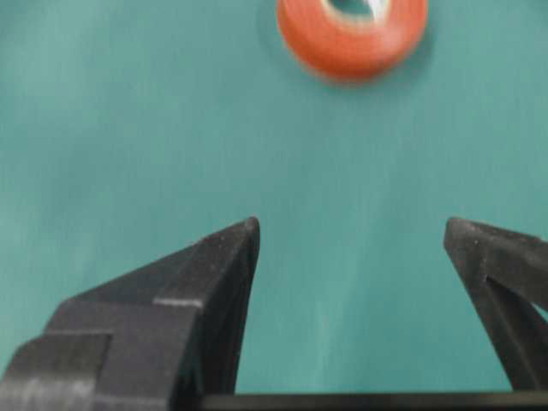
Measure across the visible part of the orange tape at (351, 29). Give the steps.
Real size ≈ 6.6 cm
Edges: (285, 41), (419, 41)
Size in the image = 419 − 285 = 134 px
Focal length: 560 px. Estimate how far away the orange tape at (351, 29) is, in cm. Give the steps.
Distance from the camera = focal length × real size ÷ size in the image = 560 × 6.6 ÷ 134 = 27.6 cm
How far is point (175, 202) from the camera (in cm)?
25.4
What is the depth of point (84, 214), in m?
0.247
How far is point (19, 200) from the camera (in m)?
0.245
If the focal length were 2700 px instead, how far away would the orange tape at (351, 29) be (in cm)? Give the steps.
Distance from the camera = focal length × real size ÷ size in the image = 2700 × 6.6 ÷ 134 = 133.0 cm
